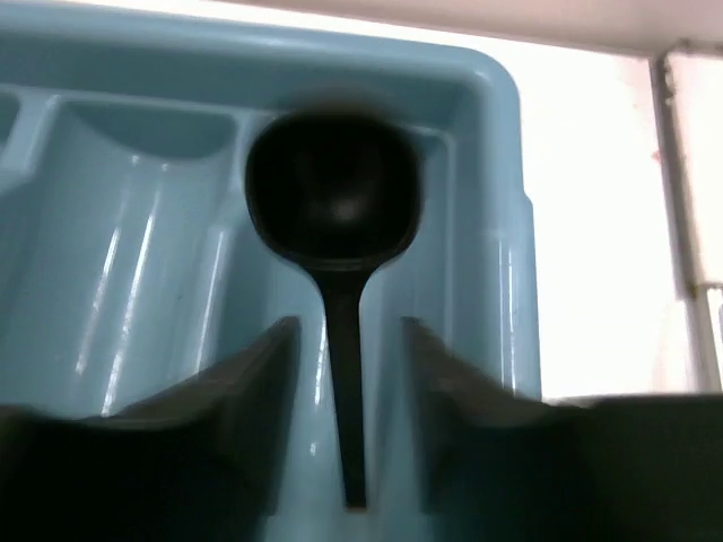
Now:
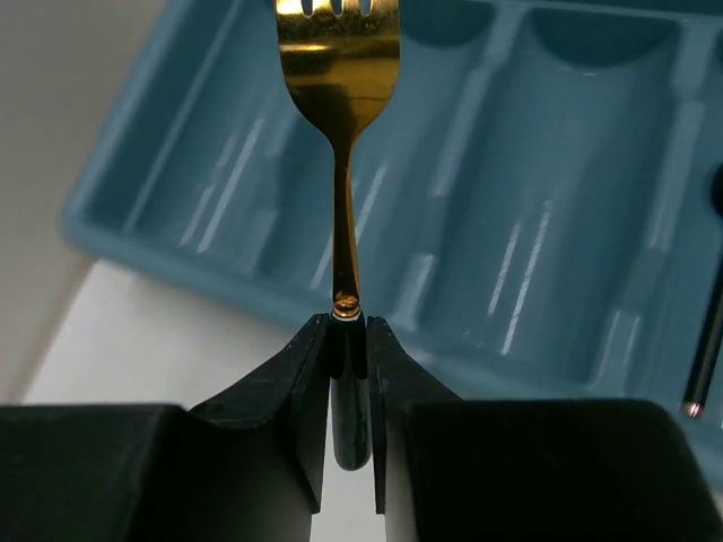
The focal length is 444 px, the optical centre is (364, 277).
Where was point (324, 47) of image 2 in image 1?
moved
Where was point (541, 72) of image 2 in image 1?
[114, 173]
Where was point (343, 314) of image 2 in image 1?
moved
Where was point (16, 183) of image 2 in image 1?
out of view
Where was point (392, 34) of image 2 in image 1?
moved
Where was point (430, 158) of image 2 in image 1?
out of view
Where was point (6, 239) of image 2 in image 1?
out of view
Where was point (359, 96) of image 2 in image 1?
moved
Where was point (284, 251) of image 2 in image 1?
out of view
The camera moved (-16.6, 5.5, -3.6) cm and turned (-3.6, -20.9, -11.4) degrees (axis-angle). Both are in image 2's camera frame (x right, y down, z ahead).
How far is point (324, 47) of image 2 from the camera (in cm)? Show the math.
Match in image 1: it moved, so can't triangulate
Depth ≈ 8.7 cm
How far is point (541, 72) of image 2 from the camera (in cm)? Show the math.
Match in image 1: (114, 173)
Lens distortion: small
With the camera's turn undone = (114, 173) rotated by (3.6, 20.9, 11.4) degrees = (319, 129)
Disparity in x = 319 - 541 = -222 px
Pixels from centre = 319 - 364 = -45 px
Depth = (focal length * move right - pixels from centre * move ahead) / disparity = (444 * (-16.6) - (-45) * (-3.6)) / (-222) = (-7370.4 - 162) / (-222) = -7532.4 / (-222) = 33.9 cm
